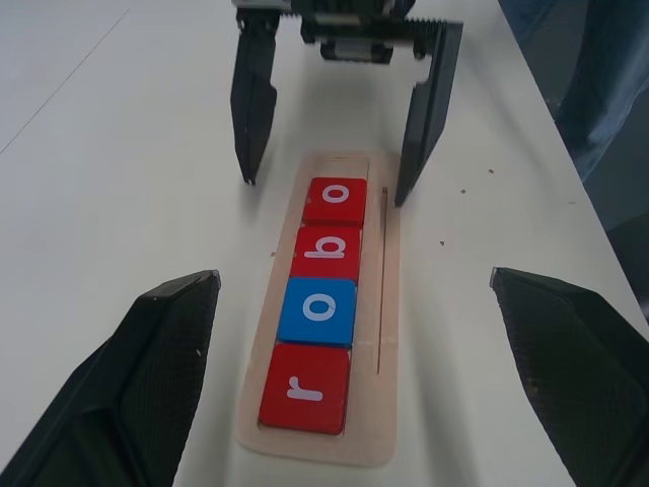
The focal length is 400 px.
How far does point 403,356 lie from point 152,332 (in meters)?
0.119

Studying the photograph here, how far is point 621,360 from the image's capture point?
62 mm

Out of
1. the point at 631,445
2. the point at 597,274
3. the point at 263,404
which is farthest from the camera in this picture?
the point at 597,274

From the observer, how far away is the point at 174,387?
0.074 m

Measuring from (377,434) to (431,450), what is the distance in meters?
0.020

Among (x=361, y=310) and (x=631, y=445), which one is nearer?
(x=631, y=445)

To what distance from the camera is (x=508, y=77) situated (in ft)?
0.913

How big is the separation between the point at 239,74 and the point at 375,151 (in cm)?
8.7

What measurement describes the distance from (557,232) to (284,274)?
0.136 meters

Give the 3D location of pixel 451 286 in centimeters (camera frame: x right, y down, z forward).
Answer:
(5.8, 1.9, 18.2)

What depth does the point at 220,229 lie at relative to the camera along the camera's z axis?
0.208m

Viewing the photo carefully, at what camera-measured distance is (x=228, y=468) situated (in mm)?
143

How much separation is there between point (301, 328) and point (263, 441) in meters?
0.043

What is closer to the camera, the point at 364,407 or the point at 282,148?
the point at 364,407

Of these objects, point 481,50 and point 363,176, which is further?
point 481,50

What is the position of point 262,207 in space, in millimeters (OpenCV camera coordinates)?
(-34, -20, 216)

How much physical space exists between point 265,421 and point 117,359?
83 mm

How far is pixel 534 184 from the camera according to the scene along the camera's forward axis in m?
0.217

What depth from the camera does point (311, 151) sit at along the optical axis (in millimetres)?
240

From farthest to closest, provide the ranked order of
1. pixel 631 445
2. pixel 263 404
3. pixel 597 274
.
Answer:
pixel 597 274
pixel 263 404
pixel 631 445

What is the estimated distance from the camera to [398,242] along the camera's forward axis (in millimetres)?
193

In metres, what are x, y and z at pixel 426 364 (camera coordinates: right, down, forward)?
(0.041, 0.049, 0.162)

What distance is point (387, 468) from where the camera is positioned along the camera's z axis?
13.9 centimetres
